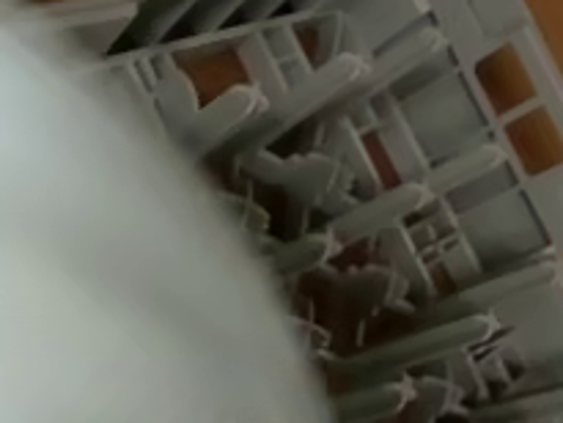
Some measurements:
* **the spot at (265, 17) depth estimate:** 387 mm
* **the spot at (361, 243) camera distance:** 414 mm
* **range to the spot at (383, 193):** 409 mm
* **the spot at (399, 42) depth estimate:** 414 mm
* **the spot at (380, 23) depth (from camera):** 412 mm
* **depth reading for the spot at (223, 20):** 362 mm
